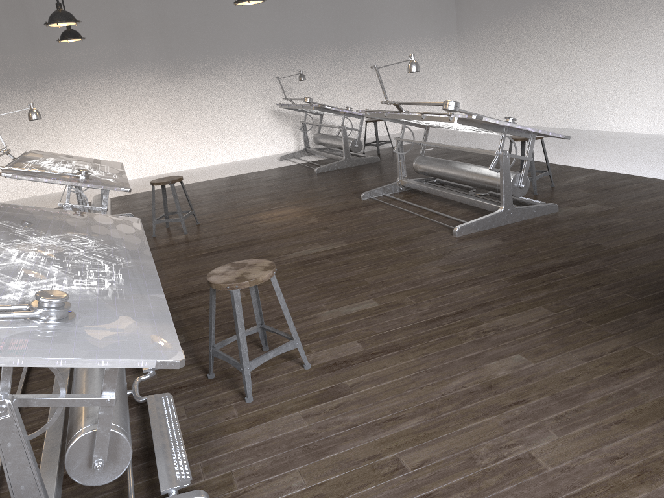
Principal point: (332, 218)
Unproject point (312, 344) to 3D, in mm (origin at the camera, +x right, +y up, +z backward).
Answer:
(-101, -644, -2943)

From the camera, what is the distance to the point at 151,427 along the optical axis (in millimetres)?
2252

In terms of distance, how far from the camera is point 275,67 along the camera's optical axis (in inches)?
393

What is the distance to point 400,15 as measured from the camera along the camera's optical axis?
419 inches

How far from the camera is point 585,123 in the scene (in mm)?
8611

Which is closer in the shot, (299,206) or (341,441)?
(341,441)

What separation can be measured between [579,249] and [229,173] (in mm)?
6019

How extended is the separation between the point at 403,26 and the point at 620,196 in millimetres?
6847

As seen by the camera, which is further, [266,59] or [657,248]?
[266,59]

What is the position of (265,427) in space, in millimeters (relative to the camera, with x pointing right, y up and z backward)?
(-266, -834, -2296)

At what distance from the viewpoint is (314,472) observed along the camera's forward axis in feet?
6.57

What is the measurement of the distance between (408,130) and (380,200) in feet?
18.5

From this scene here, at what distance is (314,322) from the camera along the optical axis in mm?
3197

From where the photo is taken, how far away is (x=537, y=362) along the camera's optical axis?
8.25 feet

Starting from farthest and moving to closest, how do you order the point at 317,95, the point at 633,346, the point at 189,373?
the point at 317,95
the point at 189,373
the point at 633,346

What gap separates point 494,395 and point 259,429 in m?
0.95

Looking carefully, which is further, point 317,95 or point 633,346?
point 317,95

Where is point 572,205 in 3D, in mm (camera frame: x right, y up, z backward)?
(2015, 115, -4817)

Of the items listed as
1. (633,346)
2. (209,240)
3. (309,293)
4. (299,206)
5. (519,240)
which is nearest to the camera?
(633,346)

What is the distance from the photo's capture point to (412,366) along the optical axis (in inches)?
103

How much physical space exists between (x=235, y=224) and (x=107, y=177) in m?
1.26

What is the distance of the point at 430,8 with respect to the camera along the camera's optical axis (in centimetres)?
1085

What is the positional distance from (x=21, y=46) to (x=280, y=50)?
400cm
